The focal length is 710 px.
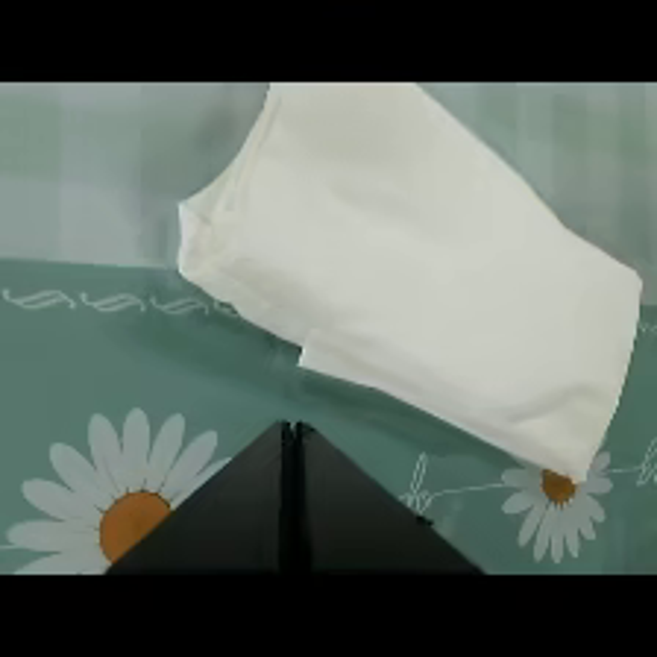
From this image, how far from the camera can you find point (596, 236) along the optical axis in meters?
0.540

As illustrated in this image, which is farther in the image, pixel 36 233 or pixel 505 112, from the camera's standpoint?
pixel 505 112

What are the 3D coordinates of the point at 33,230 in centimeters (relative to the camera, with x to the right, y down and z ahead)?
(-12.6, -5.1, 32.5)

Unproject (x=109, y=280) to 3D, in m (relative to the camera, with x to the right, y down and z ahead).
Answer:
(-0.095, -0.029, 0.341)

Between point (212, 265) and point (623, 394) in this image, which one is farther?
point (623, 394)

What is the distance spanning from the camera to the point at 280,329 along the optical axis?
0.388m

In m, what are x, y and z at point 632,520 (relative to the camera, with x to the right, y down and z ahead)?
(0.256, 0.142, 0.554)

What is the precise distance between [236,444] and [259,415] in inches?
0.81

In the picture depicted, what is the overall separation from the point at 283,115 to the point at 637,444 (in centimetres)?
38.7

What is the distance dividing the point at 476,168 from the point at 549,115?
0.111 meters

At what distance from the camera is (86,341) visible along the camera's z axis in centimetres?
33.4

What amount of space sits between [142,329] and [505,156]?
0.947ft

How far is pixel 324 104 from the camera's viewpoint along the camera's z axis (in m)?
0.398

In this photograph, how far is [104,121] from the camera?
345mm

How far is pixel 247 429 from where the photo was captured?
376 millimetres

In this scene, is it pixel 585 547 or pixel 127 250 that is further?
pixel 585 547

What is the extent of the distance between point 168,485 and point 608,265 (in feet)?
1.057

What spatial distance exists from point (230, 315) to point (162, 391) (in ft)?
0.179

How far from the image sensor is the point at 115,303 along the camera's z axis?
0.342m

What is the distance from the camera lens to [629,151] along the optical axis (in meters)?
0.561

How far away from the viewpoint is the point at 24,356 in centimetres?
31.9
